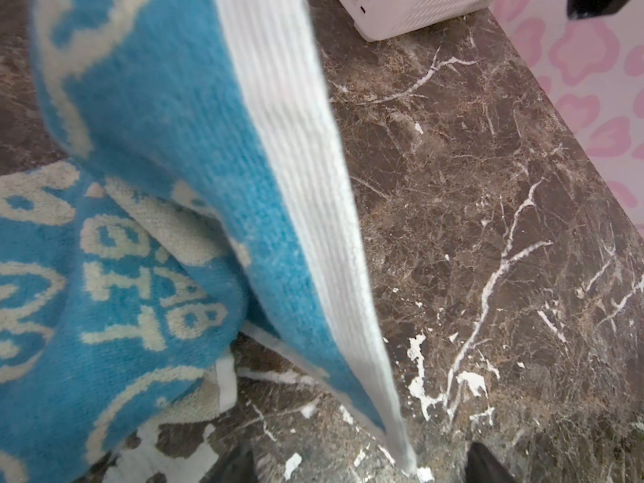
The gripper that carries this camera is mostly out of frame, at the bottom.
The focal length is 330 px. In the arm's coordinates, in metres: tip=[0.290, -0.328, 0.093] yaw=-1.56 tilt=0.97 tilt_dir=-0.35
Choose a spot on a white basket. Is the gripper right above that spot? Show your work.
White basket: at (391, 9)
Going straight down, the gripper lands at: (276, 450)
Offset right in the image ≈ 0.053 m
Offset up in the image ≈ 0.302 m
Image right, in the arm's axes = (cos(yaw), sin(yaw)) = (cos(-1.56), sin(-1.56)) = (0.011, -1.000)
Image up, in the arm's axes = (-sin(yaw), cos(yaw)) = (1.000, 0.011)
Move = offset right × image right + offset up × image up = 0.053 × (0.011, -1.000) + 0.302 × (1.000, 0.011) = (0.303, -0.050) m
Target = tip + move = (0.290, -0.328) + (0.303, -0.050) = (0.593, -0.378) m
Length of the move = √(0.303² + (-0.050)²) = 0.307 m
Lined up (within 0.02 m)? 0.307 ≥ 0.02, so no
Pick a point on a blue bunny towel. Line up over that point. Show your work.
Blue bunny towel: at (89, 273)
Going straight down, the gripper lands at: (276, 450)
Offset right in the image ≈ -0.084 m
Offset up in the image ≈ 0.059 m
Image right, in the arm's axes = (cos(yaw), sin(yaw)) = (cos(-1.56), sin(-1.56)) = (0.011, -1.000)
Image up, in the arm's axes = (-sin(yaw), cos(yaw)) = (1.000, 0.011)
Move = offset right × image right + offset up × image up = -0.084 × (0.011, -1.000) + 0.059 × (1.000, 0.011) = (0.058, 0.085) m
Target = tip + move = (0.290, -0.328) + (0.058, 0.085) = (0.348, -0.243) m
Length of the move = √(0.058² + 0.085²) = 0.103 m
Already lined up (within 0.02 m)? 0.103 ≥ 0.02, so no
